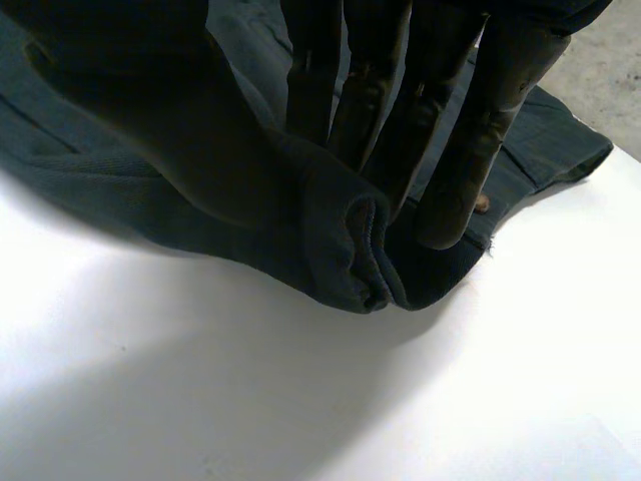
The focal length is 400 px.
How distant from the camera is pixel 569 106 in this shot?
596 mm

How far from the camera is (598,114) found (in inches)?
22.55

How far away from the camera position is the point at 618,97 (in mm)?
552

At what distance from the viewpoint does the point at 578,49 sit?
57.3 cm

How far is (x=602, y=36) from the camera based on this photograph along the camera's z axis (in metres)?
0.550

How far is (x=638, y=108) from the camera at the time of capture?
539 mm
